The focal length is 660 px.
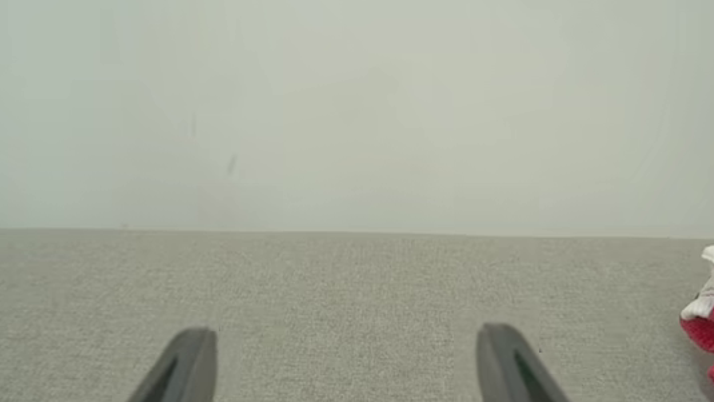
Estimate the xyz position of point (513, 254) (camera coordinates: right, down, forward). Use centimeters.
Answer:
(10.4, 3.5, 43.2)

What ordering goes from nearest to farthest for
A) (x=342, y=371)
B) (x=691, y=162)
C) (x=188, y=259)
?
(x=342, y=371)
(x=188, y=259)
(x=691, y=162)

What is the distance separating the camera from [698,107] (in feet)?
1.971

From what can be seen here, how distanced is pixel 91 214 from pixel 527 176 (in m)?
0.436

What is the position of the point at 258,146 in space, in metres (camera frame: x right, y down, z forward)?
(-0.094, -0.050, 0.639)

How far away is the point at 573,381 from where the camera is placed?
294 mm

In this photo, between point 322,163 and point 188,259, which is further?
point 322,163

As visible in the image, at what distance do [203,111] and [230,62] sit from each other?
0.052 m

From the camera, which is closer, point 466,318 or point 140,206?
point 466,318

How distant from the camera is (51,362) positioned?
1.014 feet

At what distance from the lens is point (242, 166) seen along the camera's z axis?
647 millimetres

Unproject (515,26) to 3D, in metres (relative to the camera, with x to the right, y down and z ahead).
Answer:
(0.136, -0.147, 0.591)

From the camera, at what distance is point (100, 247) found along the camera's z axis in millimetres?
452

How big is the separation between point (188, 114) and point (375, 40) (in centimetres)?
18.6

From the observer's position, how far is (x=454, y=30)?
59.5cm

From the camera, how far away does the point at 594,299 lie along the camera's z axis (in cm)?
37.2

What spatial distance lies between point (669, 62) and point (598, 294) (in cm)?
30.4

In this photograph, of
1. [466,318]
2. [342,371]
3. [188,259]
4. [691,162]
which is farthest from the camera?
[691,162]

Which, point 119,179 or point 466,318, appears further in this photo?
point 119,179

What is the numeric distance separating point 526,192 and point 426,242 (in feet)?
0.691

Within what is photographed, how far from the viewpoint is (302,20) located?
602 millimetres

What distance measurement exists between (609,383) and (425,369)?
3.43 inches

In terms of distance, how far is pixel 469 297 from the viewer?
371 millimetres
